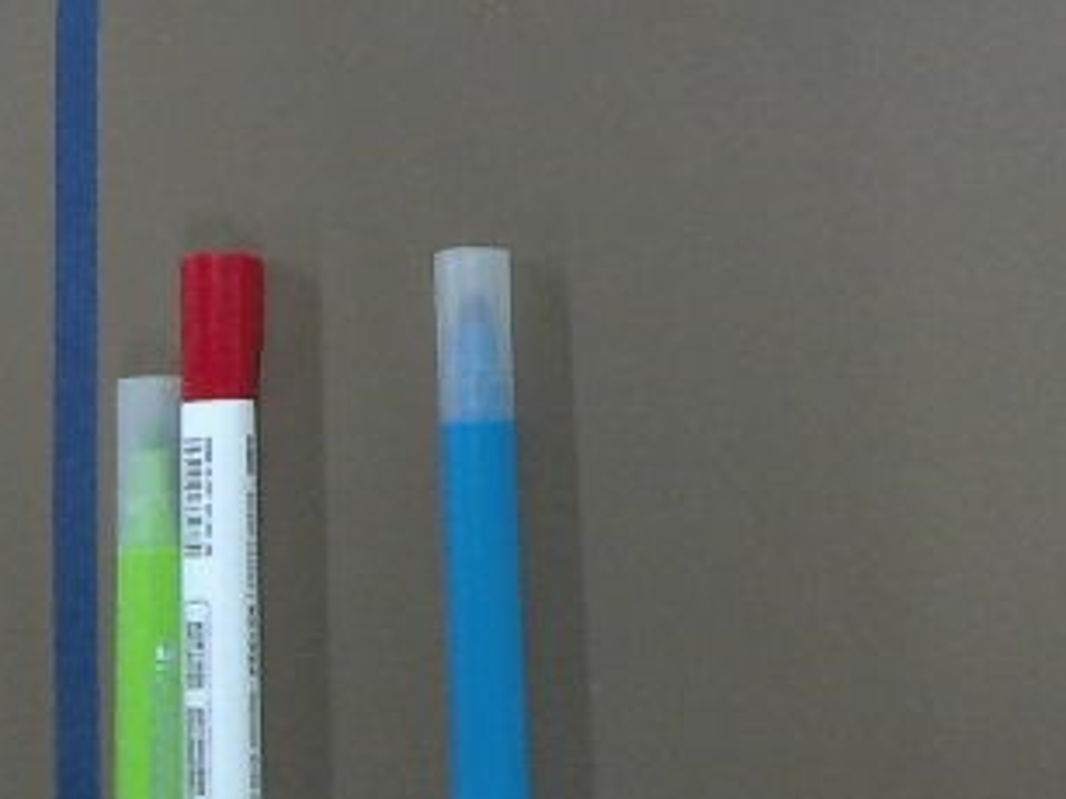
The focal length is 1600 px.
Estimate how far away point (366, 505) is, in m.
0.34
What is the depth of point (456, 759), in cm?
31.6
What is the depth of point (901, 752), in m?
0.31
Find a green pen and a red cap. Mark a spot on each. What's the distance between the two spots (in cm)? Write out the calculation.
Green pen: pixel (151, 567), depth ≈ 33.1 cm
Red cap: pixel (220, 279), depth ≈ 33.7 cm
Offset in the image plane ≈ 6.1 cm
Depth offset = 33.7 - 33.1 = 0.6 cm
Total distance = √(offset in the image plane² + depth offset²) = √(6.1² + 0.6²) = 6.1 cm
